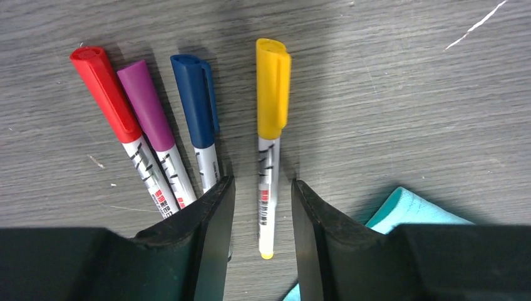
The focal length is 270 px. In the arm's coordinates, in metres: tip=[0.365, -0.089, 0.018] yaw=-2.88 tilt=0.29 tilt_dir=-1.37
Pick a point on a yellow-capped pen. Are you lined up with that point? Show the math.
Yellow-capped pen: pixel (269, 157)
Where the gripper would land: (260, 184)
Offset right in the image ≈ 0.004 m
Offset up in the image ≈ 0.024 m
Image right, in the arm's axes = (cos(yaw), sin(yaw)) = (cos(-2.88), sin(-2.88)) = (-0.966, -0.259)
Image up, in the arm's axes = (-sin(yaw), cos(yaw)) = (0.259, -0.966)
Move = offset right × image right + offset up × image up = 0.004 × (-0.966, -0.259) + 0.024 × (0.259, -0.966) = (0.002, -0.024) m
Target = tip + move = (0.365, -0.089) + (0.002, -0.024) = (0.367, -0.113) m
Distance to move = √(0.002² + (-0.024)²) = 0.024 m
Lined up (within 0.02 m)? 0.024 ≥ 0.02, so no
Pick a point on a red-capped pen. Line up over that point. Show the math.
Red-capped pen: pixel (116, 119)
Where the gripper would land: (260, 184)
Offset right in the image ≈ -0.063 m
Offset up in the image ≈ 0.045 m
Image right, in the arm's axes = (cos(yaw), sin(yaw)) = (cos(-2.88), sin(-2.88)) = (-0.966, -0.259)
Image up, in the arm's axes = (-sin(yaw), cos(yaw)) = (0.259, -0.966)
Move = offset right × image right + offset up × image up = -0.063 × (-0.966, -0.259) + 0.045 × (0.259, -0.966) = (0.073, -0.027) m
Target = tip + move = (0.365, -0.089) + (0.073, -0.027) = (0.438, -0.116) m
Distance to move = √(0.073² + (-0.027)²) = 0.078 m
Lined up to begin with (within 0.02 m)? 0.078 ≥ 0.02, so no
